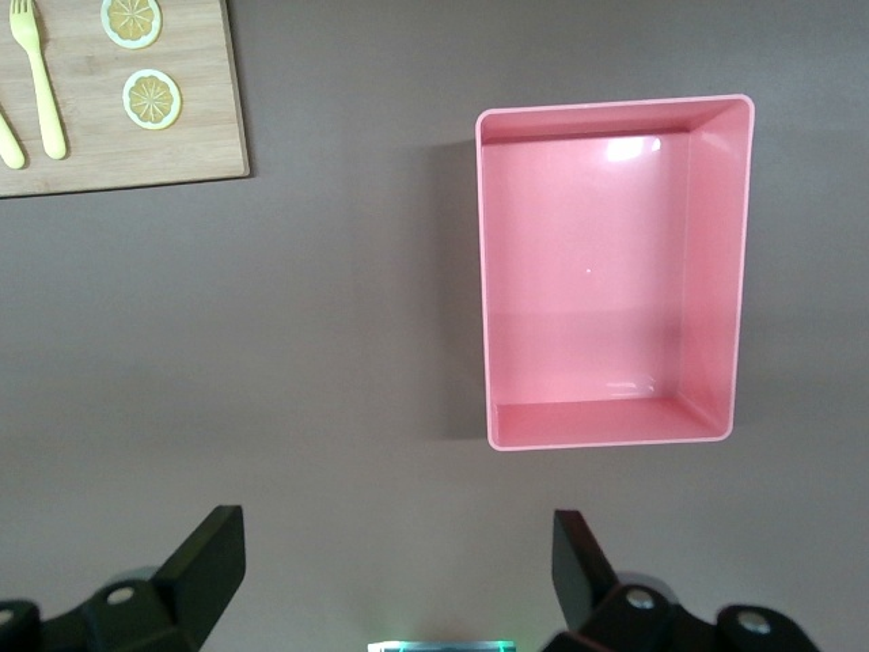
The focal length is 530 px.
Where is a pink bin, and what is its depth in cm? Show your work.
Pixel: (614, 204)
Opposite edges: (483, 278), (742, 268)
Size in the image = √((742 - 483)² + (278 - 268)²) = 259 px
Physical size ≈ 25.7 cm
Distance from the camera = focal length · physical size / size in the image = 530 · 25.7 / 259 = 52.6 cm
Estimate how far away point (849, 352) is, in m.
0.601
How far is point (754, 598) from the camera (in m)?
0.674
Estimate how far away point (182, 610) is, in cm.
11.4
